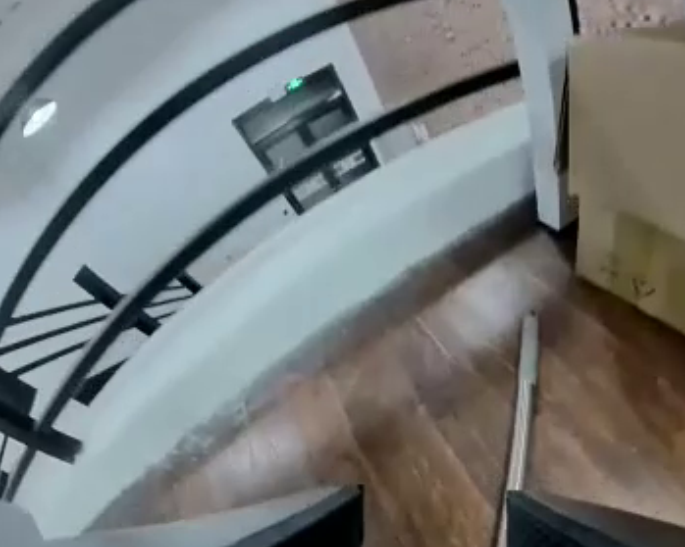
What's the depth of the broom @ (517, 426) in this frame? Roughly is fine. The depth is 23 cm.
Find the distance between the surface at (487, 212) and the camera. Roughly is fine. It's about 50 cm away.
Camera-to-surface at (242, 157) range? Roughly is fine. Approximately 474 cm.
Distance from camera: which is greater, the surface at (564, 391) or the surface at (354, 249)? My answer is the surface at (354, 249).
Depth to the surface at (650, 332), please. Roughly is fine. It's about 21 cm away.
Tell me how far it is between the surface at (354, 249) and the broom @ (517, 426). Roughly is fine. Estimated: 35 cm.
